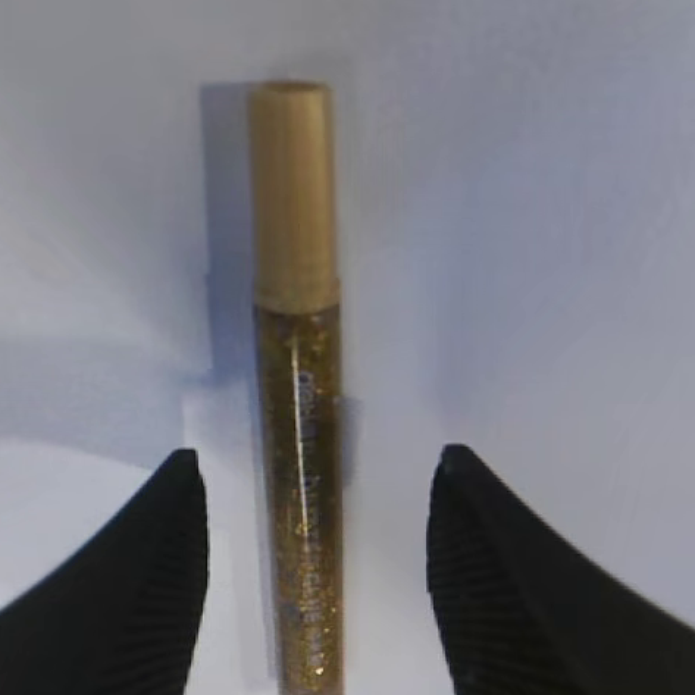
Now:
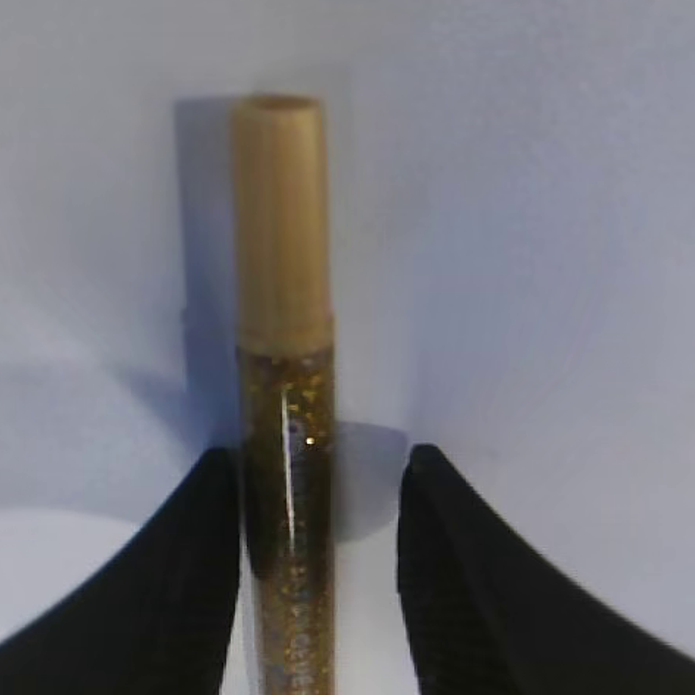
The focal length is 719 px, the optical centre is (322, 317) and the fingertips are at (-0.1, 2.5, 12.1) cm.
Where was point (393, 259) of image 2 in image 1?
[398, 231]
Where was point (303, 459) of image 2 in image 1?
[312, 407]
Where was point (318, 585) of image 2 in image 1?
[327, 527]
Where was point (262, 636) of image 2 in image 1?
[277, 576]
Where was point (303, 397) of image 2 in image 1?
[312, 350]
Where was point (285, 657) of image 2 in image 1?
[297, 595]
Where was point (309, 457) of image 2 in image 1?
[318, 405]
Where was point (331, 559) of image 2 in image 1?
[339, 501]
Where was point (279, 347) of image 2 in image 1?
[291, 305]
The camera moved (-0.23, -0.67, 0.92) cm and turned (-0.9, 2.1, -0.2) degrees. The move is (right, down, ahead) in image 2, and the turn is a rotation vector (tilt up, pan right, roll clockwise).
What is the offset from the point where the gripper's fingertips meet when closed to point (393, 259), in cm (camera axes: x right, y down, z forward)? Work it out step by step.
In image 1: (398, 231)
Lens distortion: small
Corrected for the turn = (398, 231) rotated by (0.9, -2.1, 0.2) degrees = (372, 220)
Parallax in y = 220 − 259 = -39 px
Pixels from centre = 220 − 317 = -97 px
Depth = (focal length × move down − pixels from centre × move ahead) ÷ parallax = (719 × (-0.67) − (-97) × 0.92) ÷ (-39) = (-481.73 − (-89.24)) ÷ (-39) = -392.49 ÷ (-39) = 10.1 cm
Right of the camera = (x − centre x) × depth ÷ focal length = (393 − 322) × 10.1 ÷ 719 = 1.0 cm
Down from the camera = (y − centre y) × depth ÷ focal length = (259 − 317) × 10.1 ÷ 719 = -0.8 cm
From the fingertips = (right, down, depth) − fingertips = (1.0, -0.8, 10.1) − (-0.1, 2.5, 12.1) = (1.1, -3.3, -2.0) cm
Would the fingertips close on that exact spot? no
